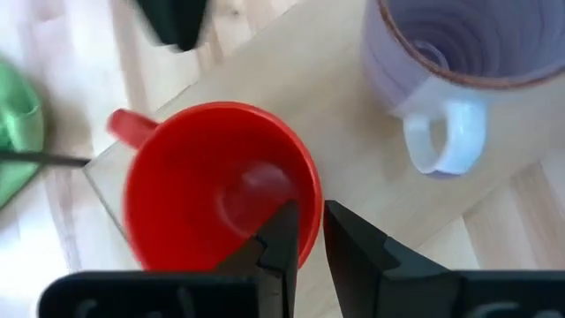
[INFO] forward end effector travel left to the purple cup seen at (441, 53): 11.5 centimeters.
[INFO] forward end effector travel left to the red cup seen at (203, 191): 5.5 centimeters.
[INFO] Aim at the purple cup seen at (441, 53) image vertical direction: Up.
